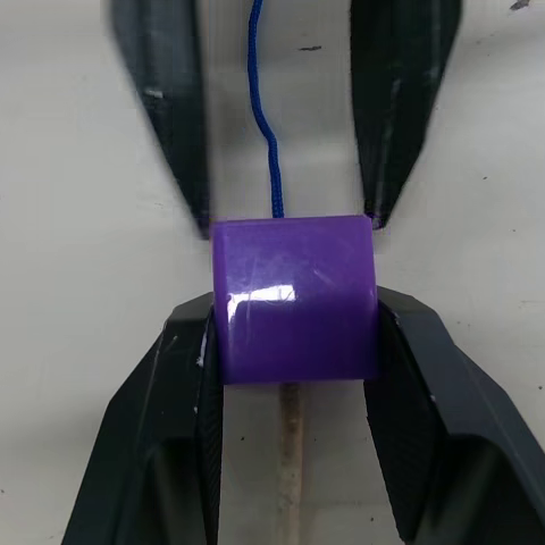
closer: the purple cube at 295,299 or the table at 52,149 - the purple cube
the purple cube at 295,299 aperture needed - 29 mm
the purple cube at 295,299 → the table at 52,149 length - 81 mm
